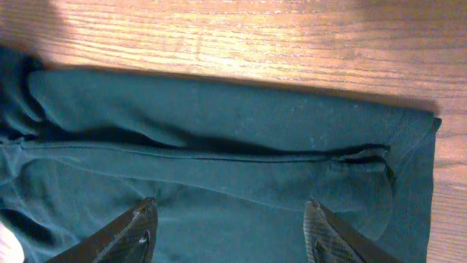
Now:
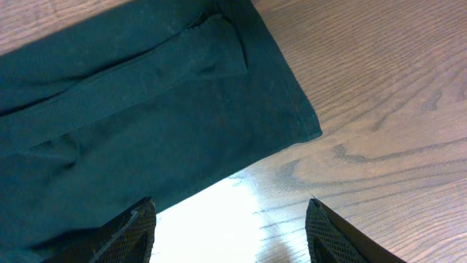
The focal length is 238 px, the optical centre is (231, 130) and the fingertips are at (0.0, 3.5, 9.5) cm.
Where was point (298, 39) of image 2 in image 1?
out of view
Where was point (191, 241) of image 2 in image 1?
out of view
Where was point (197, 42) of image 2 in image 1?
[340, 190]
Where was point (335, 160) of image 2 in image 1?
out of view
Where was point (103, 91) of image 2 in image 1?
[205, 172]
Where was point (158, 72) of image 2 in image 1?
[274, 185]
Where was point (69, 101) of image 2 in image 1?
[168, 162]
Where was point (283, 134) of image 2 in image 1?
out of view
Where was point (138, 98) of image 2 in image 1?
[237, 194]
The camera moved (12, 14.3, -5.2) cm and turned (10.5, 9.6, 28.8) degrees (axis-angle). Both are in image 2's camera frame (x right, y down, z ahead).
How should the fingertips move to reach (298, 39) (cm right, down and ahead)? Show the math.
In image 1: out of view, so can't triangulate
Estimated depth ≈ 28.4 cm
Right of the camera ≈ 8.1 cm
Down from the camera ≈ -11.0 cm
From the fingertips = (right, down, depth) - fingertips = (8.1, -11.0, 28.4) - (0.0, 3.5, 9.5) = (8.1, -14.5, 18.9) cm
Between the fingers? no
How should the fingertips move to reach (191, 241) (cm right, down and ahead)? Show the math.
In image 1: out of view, so can't triangulate
Estimated depth ≈ 30.9 cm
Right of the camera = (x - centre x) × depth / focal length = (191 - 231) × 30.9 / 238 = -5.2 cm
Down from the camera = (y - centre y) × depth / focal length = (241 - 130) × 30.9 / 238 = 14.4 cm
From the fingertips = (right, down, depth) - fingertips = (-5.2, 14.4, 30.9) - (0.0, 3.5, 9.5) = (-5.2, 10.9, 21.4) cm
Between the fingers? no
